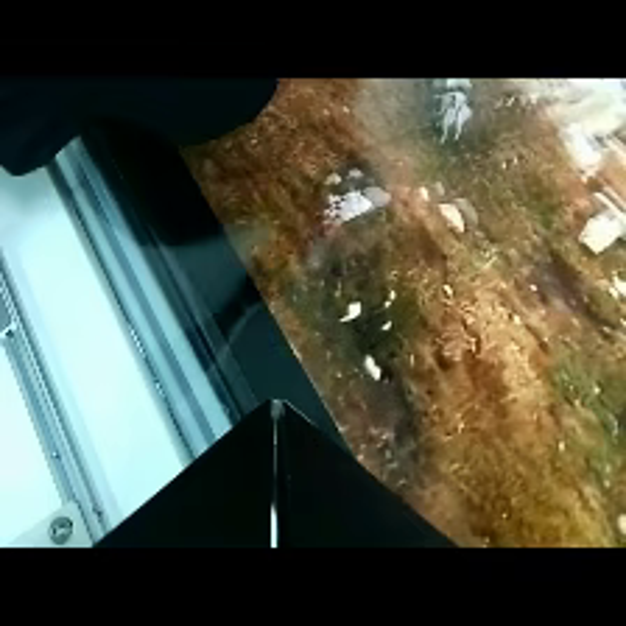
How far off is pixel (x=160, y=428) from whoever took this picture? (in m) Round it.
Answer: ~0.50 m
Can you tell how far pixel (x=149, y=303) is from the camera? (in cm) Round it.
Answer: ~54 cm
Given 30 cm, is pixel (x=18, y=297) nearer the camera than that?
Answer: no
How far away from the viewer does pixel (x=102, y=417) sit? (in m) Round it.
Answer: ~0.53 m
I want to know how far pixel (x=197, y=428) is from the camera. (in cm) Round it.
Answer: ~49 cm
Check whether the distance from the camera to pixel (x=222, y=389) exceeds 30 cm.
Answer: yes
